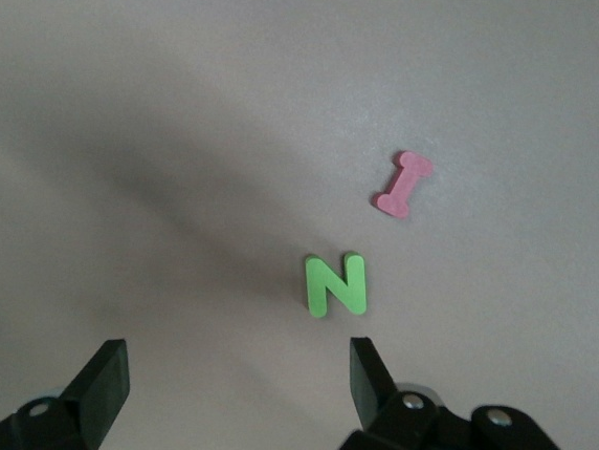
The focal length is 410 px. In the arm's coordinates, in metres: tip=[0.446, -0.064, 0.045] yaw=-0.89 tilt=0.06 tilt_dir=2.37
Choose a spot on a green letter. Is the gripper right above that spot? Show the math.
Green letter: pixel (323, 279)
Where the gripper would land: (250, 300)
Error right in the picture: about 0.037 m
Error up in the picture: about 0.014 m
Picture right, in the arm's axes = (cos(yaw), sin(yaw)) = (cos(-0.89), sin(-0.89)) = (0.629, -0.777)
Picture up, in the arm's axes = (-sin(yaw), cos(yaw)) = (0.777, 0.629)
Move = error right * picture right + error up * picture up = 0.037 * (0.629, -0.777) + 0.014 * (0.777, 0.629) = (0.034, -0.020) m
Goal = tip + move = (0.446, -0.064) + (0.034, -0.020) = (0.480, -0.084) m
Length of the move = sqrt(0.034^2 + (-0.020)^2) = 0.039 m
Lined up (within 0.02 m)? 0.039 >= 0.02, so no
